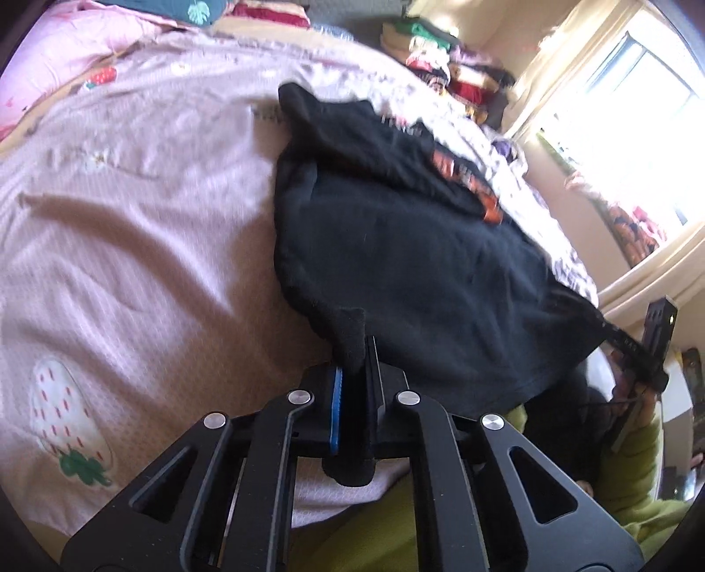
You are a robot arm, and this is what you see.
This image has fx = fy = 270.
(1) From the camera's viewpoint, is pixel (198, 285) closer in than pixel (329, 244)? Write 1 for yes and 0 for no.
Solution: 1
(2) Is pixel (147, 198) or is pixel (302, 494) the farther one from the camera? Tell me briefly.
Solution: Between pixel (302, 494) and pixel (147, 198), the one that lies farther from the camera is pixel (147, 198).
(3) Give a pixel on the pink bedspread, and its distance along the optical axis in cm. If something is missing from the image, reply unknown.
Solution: (146, 211), 13 cm
